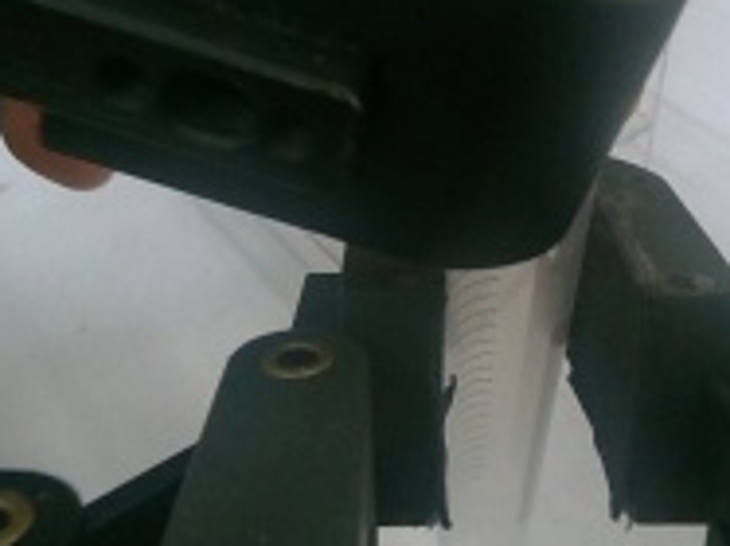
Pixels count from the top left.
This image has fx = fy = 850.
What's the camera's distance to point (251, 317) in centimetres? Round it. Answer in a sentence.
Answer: The range from the camera to point (251, 317) is 23 cm.
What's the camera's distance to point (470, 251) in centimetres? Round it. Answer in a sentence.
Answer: The range from the camera to point (470, 251) is 8 cm.
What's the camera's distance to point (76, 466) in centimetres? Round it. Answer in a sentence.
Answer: The range from the camera to point (76, 466) is 21 cm.
